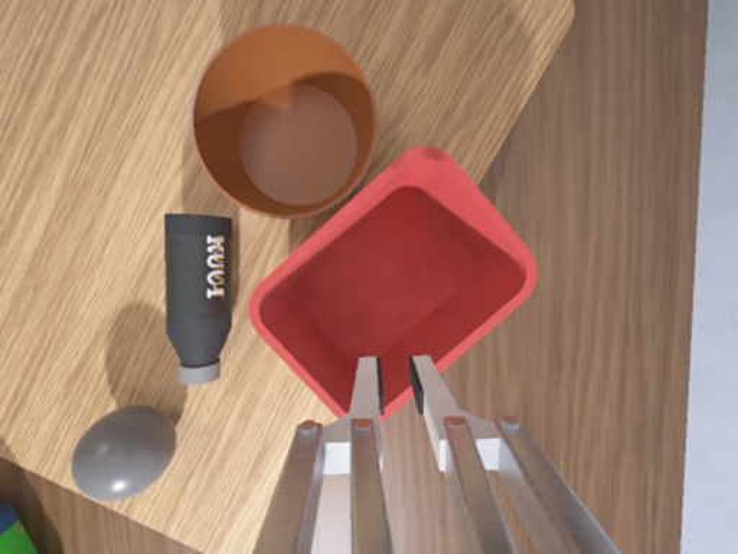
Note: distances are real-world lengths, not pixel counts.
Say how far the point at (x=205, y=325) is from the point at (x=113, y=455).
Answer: 0.108 m.
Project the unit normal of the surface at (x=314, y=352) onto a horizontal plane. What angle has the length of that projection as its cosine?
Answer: 0°.
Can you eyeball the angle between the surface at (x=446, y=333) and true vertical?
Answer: 0°.
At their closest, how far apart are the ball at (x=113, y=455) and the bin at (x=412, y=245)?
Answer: 0.133 m.
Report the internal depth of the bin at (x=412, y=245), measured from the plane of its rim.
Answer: 0.088 m.
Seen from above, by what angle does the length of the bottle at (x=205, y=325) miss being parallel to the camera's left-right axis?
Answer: 88°.
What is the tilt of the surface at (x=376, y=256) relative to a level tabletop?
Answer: 0°.
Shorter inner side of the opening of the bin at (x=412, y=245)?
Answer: 0.099 m.
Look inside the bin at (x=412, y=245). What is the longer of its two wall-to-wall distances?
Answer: 0.139 m.
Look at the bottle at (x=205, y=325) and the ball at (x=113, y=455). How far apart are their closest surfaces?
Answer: 0.035 m.
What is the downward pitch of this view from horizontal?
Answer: 85°.
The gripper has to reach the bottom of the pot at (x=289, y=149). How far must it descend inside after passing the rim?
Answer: 0.047 m.
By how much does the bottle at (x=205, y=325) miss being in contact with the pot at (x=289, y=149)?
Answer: 0.020 m.
